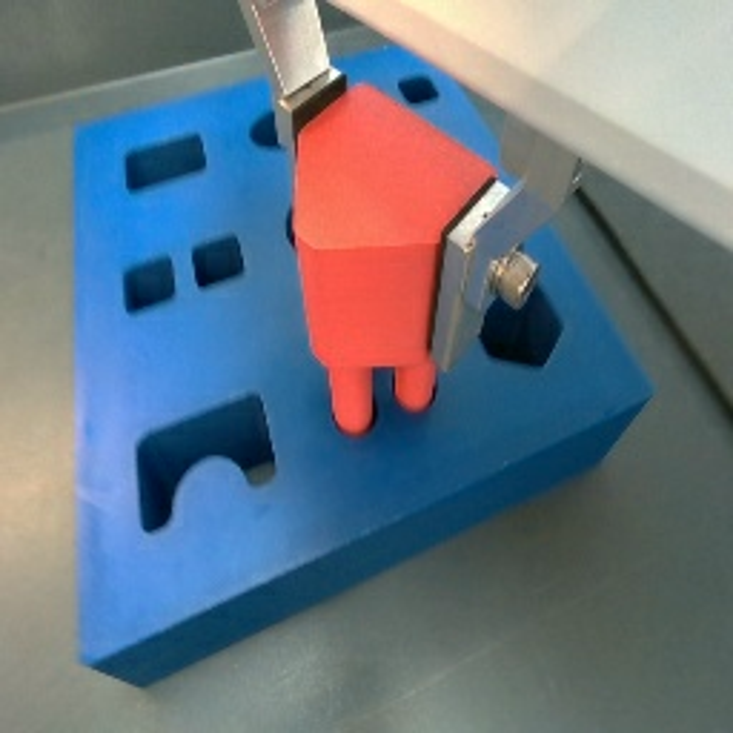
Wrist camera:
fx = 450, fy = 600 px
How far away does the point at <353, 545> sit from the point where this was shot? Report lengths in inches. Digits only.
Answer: 6.4
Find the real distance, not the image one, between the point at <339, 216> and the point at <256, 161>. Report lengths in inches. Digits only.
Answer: 6.0
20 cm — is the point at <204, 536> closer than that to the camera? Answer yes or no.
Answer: Yes.
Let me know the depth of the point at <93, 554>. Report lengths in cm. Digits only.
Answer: 15.4
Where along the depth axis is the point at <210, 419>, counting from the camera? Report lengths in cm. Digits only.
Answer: 18.3
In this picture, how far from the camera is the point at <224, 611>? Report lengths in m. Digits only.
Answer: 0.155
